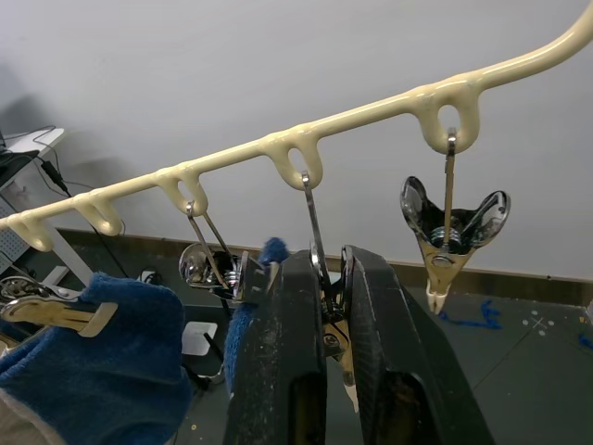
farther from camera (the surface at column 341, row 344 vs the surface at column 37, row 154):
surface at column 37, row 154
the surface at column 8, row 201 depth from viewpoint (centimeters):
96.5
nearer the camera, the surface at column 340, row 304 or the surface at column 314, row 311:
surface at column 314, row 311
sensor-to-surface at column 333, row 290 distance (centimeters):
10.0
the surface at column 324, row 400 range from camera (centimeters):
6.2
the surface at column 8, row 201 / the surface at column 341, row 344 distance (centimeters):
117.3
3D dist the surface at column 333, row 290 to the surface at column 314, row 311 (centimeters):
3.0
